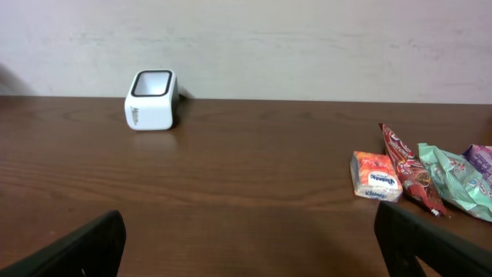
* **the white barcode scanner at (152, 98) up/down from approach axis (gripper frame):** Down: 2.2 inches
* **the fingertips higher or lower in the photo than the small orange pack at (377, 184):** Lower
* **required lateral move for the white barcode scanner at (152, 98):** Left
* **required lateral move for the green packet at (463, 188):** Right
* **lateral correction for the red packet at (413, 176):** Right
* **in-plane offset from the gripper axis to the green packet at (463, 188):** Right: 10.1 inches and down: 4.1 inches
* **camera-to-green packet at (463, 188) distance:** 11.3 inches
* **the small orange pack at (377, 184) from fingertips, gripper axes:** Right: 6.7 inches, down: 4.6 inches and forward: 7.6 inches
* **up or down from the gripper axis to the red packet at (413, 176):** Down
